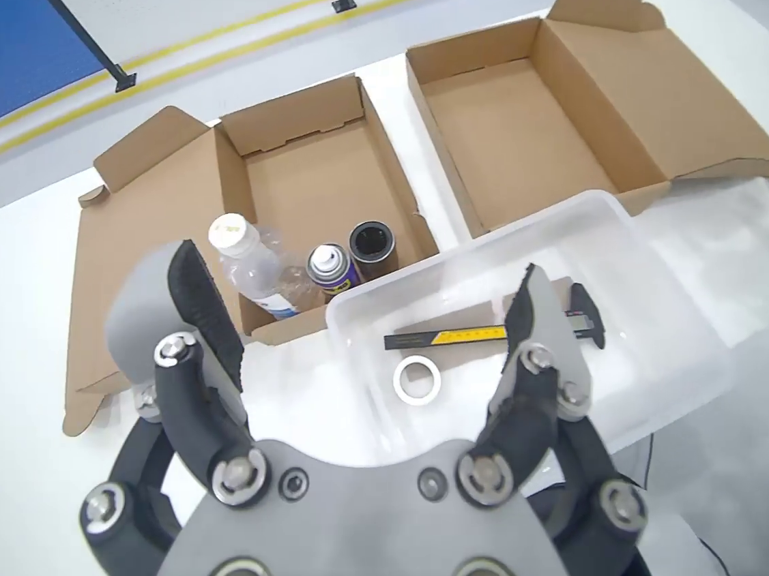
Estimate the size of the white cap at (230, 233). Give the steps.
Actual span: about 3.3 cm
Edge pixels: (216, 219), (247, 250)
Span in the image = sqrt((247 - 216)^2 + (250 - 219)^2) = 44 px
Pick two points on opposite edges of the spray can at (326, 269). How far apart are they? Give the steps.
Actual span: about 4.2 cm
Edge pixels: (311, 277), (350, 259)
Span in the image = sqrt((350 - 311)^2 + (277 - 259)^2) = 43 px
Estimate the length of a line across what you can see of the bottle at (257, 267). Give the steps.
Actual span: about 5.4 cm
Edge pixels: (235, 286), (282, 249)
Span in the image = sqrt((282 - 235)^2 + (286 - 249)^2) = 60 px
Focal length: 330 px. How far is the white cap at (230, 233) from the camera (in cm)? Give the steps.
Distance from the camera = focal length * actual span / span in the image = 330 * 3.3 / 44 = 24.8 cm
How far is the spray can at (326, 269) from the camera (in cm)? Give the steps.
Distance from the camera = focal length * actual span / span in the image = 330 * 4.2 / 43 = 32.2 cm
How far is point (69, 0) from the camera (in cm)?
157.8
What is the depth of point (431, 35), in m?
1.818
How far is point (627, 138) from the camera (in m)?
0.383
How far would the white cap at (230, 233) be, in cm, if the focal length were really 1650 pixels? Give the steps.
Distance from the camera = focal length * actual span / span in the image = 1650 * 3.3 / 44 = 123.8 cm
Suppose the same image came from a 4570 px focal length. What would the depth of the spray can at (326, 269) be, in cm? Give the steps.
Distance from the camera = focal length * actual span / span in the image = 4570 * 4.2 / 43 = 446.4 cm
